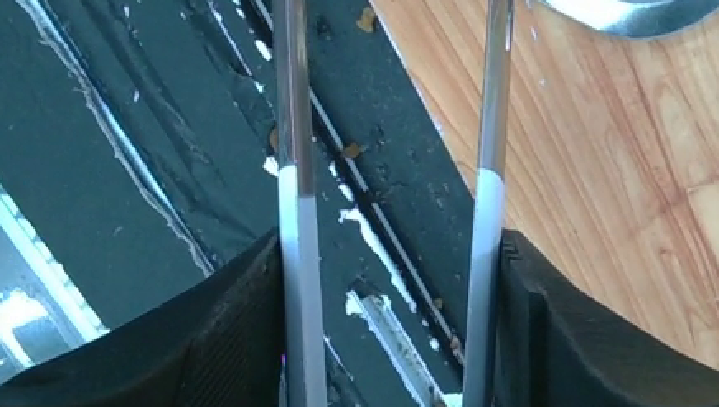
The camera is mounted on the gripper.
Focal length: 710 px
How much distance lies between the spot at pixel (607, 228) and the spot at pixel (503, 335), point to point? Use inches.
approximately 5.3 inches
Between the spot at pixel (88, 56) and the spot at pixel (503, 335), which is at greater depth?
the spot at pixel (88, 56)
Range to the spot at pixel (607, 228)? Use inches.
approximately 9.8 inches
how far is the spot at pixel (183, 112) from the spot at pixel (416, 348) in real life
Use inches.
approximately 5.0 inches
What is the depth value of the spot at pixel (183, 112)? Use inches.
approximately 10.1 inches
